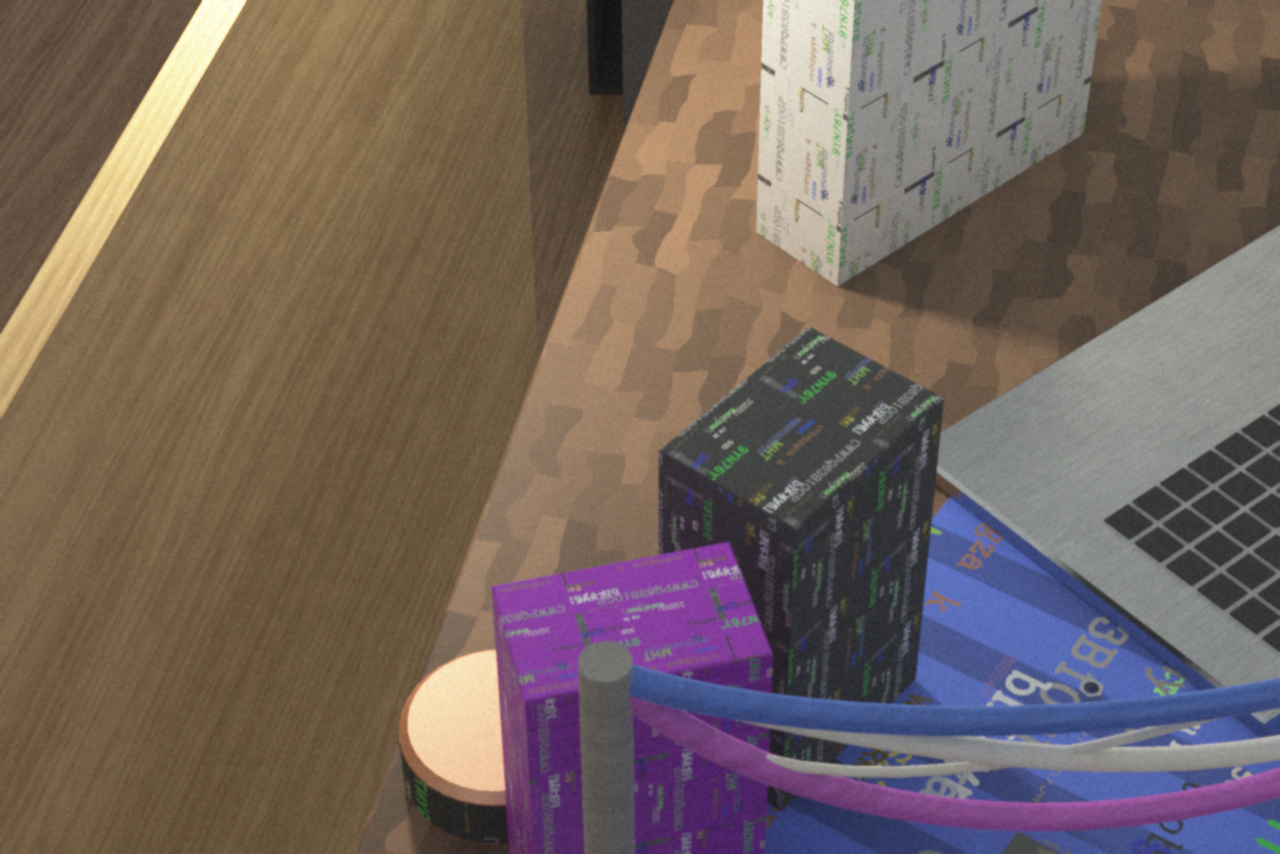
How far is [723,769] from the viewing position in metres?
0.976

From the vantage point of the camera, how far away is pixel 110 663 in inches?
47.09

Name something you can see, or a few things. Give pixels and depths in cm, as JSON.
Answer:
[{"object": "nut", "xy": [1092, 686], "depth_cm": 113.9}]

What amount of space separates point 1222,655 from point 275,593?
1.790ft

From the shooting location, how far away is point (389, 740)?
1.742 m

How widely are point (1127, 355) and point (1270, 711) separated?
0.232m

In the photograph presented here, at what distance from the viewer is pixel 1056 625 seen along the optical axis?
1168 mm

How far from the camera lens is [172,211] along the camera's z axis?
3.902 ft

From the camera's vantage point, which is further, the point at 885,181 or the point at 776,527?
the point at 885,181

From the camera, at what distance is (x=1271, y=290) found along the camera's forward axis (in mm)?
1318

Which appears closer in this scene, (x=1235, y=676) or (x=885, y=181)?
(x=1235, y=676)

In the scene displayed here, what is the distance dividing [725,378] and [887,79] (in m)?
0.168

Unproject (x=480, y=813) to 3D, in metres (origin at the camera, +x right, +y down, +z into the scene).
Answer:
(-0.065, 0.159, 1.065)

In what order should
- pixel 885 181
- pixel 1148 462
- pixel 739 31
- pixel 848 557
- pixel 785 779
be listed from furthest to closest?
pixel 739 31 > pixel 885 181 > pixel 1148 462 > pixel 848 557 > pixel 785 779

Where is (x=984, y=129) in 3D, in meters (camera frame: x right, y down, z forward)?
(0.181, -0.156, 1.362)

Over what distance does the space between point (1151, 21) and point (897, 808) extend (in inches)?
29.70

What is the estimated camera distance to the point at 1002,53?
52.58 inches

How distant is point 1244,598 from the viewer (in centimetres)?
116.3
